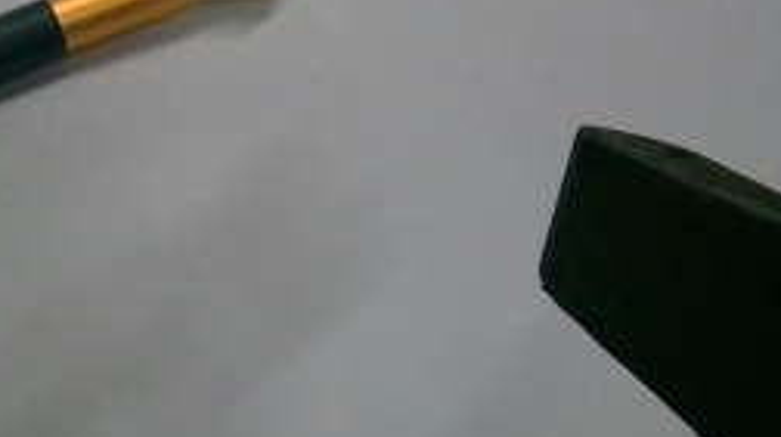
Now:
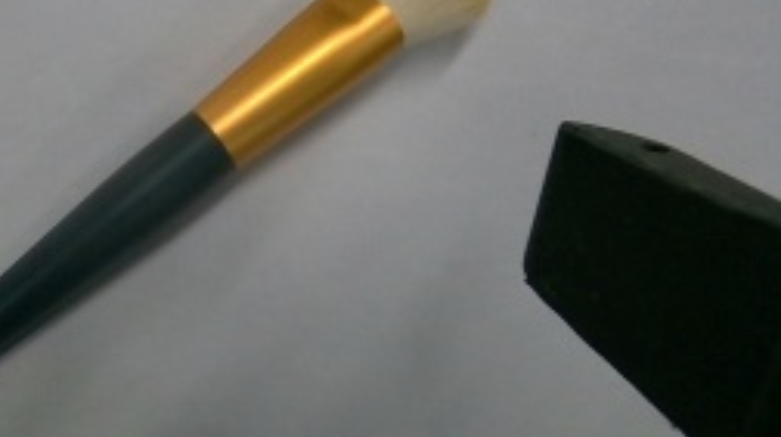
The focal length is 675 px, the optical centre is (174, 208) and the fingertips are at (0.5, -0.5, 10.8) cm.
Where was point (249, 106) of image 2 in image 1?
out of view
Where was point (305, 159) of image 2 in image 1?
[130, 68]
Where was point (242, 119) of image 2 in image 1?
[78, 6]
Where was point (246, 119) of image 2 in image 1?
[80, 7]
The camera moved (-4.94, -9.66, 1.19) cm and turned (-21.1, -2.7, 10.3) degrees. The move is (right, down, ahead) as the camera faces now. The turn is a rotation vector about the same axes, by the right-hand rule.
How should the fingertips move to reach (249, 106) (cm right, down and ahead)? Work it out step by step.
Same point in image 1: out of view, so can't triangulate
Estimated depth ≈ 14.6 cm
Right of the camera = (x - centre x) · depth / focal length = (249 - 174) · 14.6 / 675 = 1.6 cm
Down from the camera = (y - centre y) · depth / focal length = (106 - 208) · 14.6 / 675 = -2.2 cm
Offset = (right, down, depth) - fingertips = (1.6, -2.2, 14.6) - (0.5, -0.5, 10.8) = (1.1, -1.7, 3.8) cm
If I closed now, would that point be between the fingertips? no
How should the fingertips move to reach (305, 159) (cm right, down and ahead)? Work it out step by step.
Same point in image 1: (130, 68)
Lens distortion: small
Without the rotation = (130, 68) rotated by (21.1, 2.7, -10.3) degrees = (105, -215)
Shift in y = -215 - 159 = -374 px
Pixels from centre = -215 - 208 = -423 px
Depth = (focal length · move down - pixels from centre · move ahead) / shift = (675 · (-9.66) - (-423) · 1.19) / (-374) = (-6520.5 - (-503.37)) / (-374) = -6017.13 / (-374) = 16.1 cm
Right of the camera = (x - centre x) · depth / focal length = (305 - 174) · 16.1 / 675 = 3.1 cm
Down from the camera = (y - centre y) · depth / focal length = (159 - 208) · 16.1 / 675 = -1.2 cm
Offset = (right, down, depth) - fingertips = (3.1, -1.2, 16.1) - (0.5, -0.5, 10.8) = (2.6, -0.7, 5.3) cm
If I closed now, would that point be between the fingertips? no
